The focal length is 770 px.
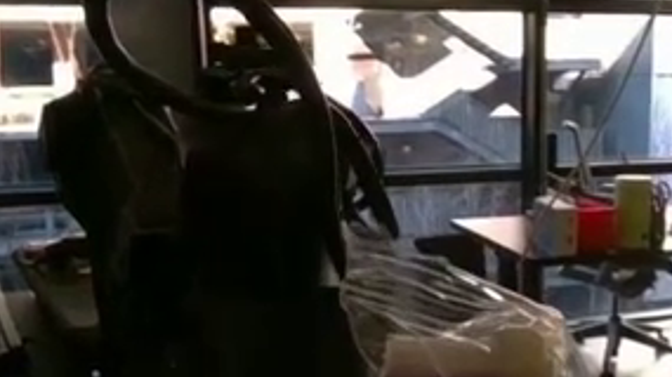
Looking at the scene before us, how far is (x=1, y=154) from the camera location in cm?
334.6

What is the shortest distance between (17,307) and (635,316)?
3.218 m

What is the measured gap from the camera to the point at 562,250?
2.196 metres

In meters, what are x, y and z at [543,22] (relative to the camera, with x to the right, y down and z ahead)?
(0.977, -0.775, 3.570)

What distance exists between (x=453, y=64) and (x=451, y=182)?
1.791ft

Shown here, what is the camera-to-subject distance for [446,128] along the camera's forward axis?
141.36 inches

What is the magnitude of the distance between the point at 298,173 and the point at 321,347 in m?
0.061

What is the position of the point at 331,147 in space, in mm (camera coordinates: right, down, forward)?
(-1, -14, 265)

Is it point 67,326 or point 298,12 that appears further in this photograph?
point 298,12

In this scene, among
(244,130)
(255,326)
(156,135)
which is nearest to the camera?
(255,326)

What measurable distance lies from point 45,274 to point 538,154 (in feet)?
9.199

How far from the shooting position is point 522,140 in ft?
11.914

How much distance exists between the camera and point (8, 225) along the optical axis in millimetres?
3365

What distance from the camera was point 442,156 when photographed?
3600mm

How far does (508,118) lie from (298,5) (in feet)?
3.581

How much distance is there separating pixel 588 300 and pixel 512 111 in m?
0.960

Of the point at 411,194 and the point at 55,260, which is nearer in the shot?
the point at 55,260

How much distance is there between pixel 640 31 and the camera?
144.14 inches

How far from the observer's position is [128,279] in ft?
1.026

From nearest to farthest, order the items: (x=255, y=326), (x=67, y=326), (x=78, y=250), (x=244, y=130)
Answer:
(x=255, y=326)
(x=244, y=130)
(x=67, y=326)
(x=78, y=250)

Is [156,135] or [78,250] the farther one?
[78,250]

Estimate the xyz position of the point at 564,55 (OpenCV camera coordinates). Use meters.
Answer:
(1.092, -0.631, 3.607)

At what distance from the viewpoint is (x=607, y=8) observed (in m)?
3.620
